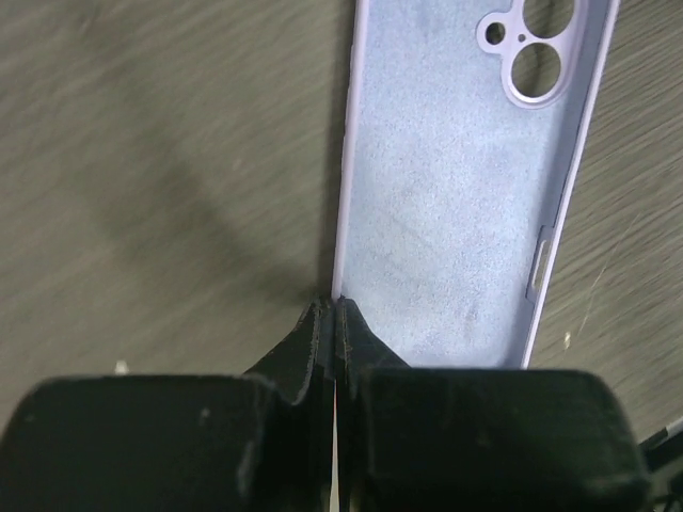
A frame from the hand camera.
Query: What is the distance between the camera and the lilac case at pixel x=449, y=212?
Result: 15.3 centimetres
Query: Could you estimate how far the point at x=139, y=372 is from the camera?
Result: 14.5 centimetres
Query: What's the z-distance of the point at x=274, y=257 from the camera?
Result: 14.3 centimetres
Query: Between the point at x=424, y=495 and the point at x=351, y=17, which is nearer the lens?
Result: the point at x=424, y=495
Query: Compute the depth of the point at x=312, y=65 in camera coordinates.
Result: 12.6 centimetres
Query: Is the separation between the point at x=183, y=353 and the camera under 26 centimetres?
Result: yep
Query: Along the viewing direction, how far away is the point at x=257, y=110?
Result: 12.7 centimetres
